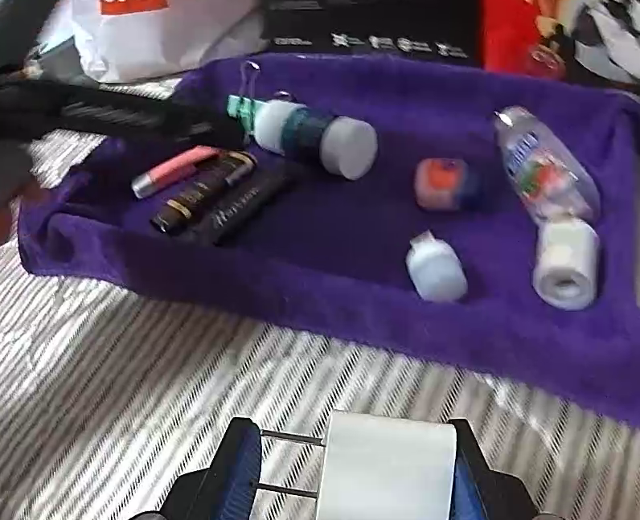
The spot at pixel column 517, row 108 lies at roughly 27.5 cm from the camera.
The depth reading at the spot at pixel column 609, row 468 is 15.8 cm.
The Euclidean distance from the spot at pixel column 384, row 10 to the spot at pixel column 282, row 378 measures 32.5 cm.
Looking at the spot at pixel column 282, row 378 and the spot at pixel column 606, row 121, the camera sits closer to the spot at pixel column 282, row 378.
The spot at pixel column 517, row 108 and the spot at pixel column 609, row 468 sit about 21.1 cm from each other.
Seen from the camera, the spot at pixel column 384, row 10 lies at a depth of 38.6 cm.
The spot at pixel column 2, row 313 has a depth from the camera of 29.2 cm.
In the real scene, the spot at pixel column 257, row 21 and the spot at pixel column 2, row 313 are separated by 35.7 cm, point to point.
